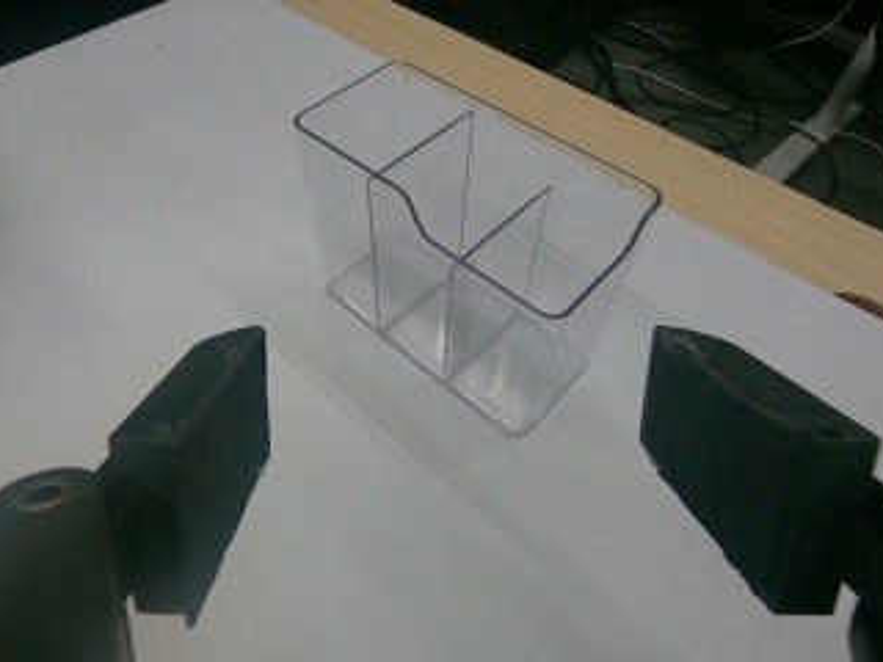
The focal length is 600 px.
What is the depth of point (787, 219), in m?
0.37
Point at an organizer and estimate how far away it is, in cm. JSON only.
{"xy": [473, 211], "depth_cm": 25.5}
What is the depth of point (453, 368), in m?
0.26
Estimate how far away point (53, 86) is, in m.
0.42
